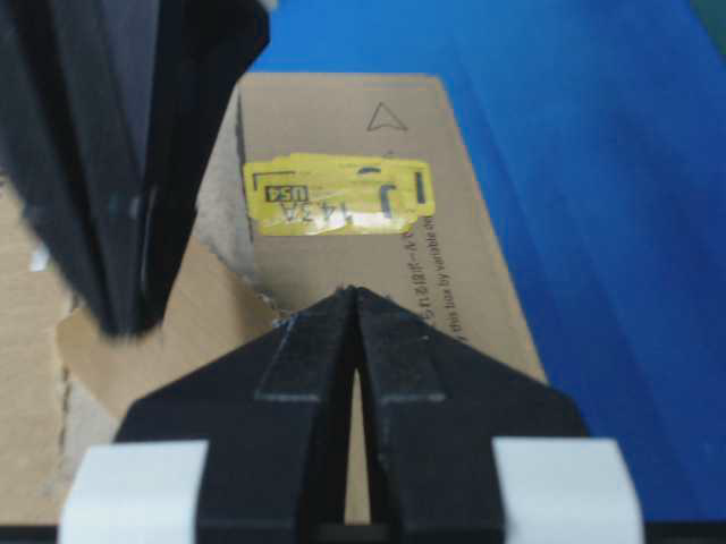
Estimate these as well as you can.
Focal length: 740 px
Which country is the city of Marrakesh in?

Marrakesh is in Morocco.

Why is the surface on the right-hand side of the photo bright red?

The surface on the right-hand side is blue, not red.

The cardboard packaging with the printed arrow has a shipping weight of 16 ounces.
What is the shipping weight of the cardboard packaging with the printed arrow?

Its shipping weight is 16 ounces.

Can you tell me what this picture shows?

A black gripper with white parts is held over brown cardboard packaging that has a yellow label and printed text, with a blue surface beside it.

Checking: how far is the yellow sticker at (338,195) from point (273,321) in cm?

About 5.6cm.

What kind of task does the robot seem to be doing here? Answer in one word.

Picking

